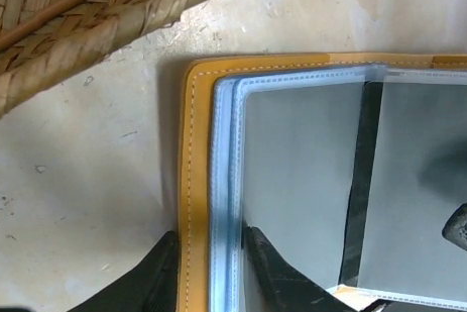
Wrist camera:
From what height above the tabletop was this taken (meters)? 0.13 meters.
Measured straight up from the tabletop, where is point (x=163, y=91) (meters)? 0.00 meters.
